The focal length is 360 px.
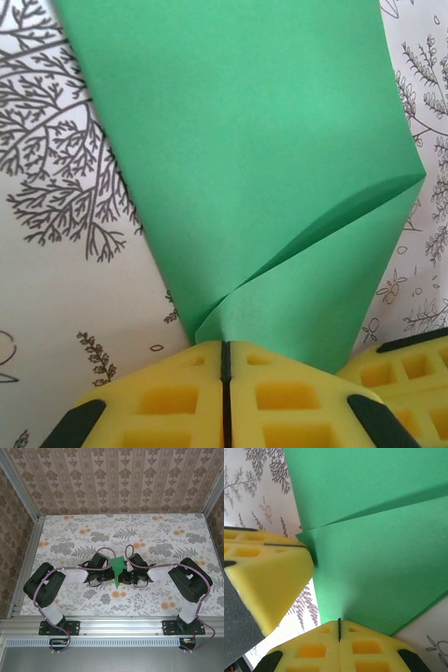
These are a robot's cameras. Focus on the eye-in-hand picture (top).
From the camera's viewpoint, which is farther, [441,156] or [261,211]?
[441,156]

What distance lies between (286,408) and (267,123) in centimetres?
6.7

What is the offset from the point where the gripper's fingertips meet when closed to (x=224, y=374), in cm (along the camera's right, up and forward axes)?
(0.0, 0.5, -2.2)

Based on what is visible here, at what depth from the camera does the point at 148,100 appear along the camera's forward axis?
3.04 inches

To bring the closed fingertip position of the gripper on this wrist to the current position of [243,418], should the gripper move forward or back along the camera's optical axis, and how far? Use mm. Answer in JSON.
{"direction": "back", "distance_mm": 36}

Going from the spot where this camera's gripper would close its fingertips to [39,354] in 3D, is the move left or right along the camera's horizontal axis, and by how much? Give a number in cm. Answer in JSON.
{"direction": "left", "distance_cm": 3.7}

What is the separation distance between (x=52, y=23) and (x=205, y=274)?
0.061 metres

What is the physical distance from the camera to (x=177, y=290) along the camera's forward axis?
0.086 meters

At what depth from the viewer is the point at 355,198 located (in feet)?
0.386

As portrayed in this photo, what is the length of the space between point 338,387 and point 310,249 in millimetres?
48

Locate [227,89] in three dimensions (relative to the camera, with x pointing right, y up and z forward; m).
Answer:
(0.001, 0.032, 0.088)

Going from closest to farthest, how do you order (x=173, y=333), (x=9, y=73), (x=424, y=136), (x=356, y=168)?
1. (x=9, y=73)
2. (x=173, y=333)
3. (x=356, y=168)
4. (x=424, y=136)

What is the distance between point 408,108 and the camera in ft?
0.434

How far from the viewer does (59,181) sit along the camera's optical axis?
0.070m

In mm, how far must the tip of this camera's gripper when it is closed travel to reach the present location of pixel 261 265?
26

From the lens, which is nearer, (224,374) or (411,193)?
(224,374)

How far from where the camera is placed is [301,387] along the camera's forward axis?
2.72 inches

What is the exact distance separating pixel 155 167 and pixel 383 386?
0.089m

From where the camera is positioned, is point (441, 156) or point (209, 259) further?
point (441, 156)

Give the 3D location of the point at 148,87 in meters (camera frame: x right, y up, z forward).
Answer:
(-0.016, 0.029, 0.077)

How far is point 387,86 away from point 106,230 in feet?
0.341

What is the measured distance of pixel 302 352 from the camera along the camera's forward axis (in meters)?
0.112

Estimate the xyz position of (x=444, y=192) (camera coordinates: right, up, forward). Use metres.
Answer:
(0.093, 0.013, 0.153)

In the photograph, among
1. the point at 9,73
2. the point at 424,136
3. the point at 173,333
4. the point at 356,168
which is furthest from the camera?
the point at 424,136

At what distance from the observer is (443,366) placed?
0.339 ft

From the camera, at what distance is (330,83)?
0.107 metres

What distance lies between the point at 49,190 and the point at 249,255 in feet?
0.165
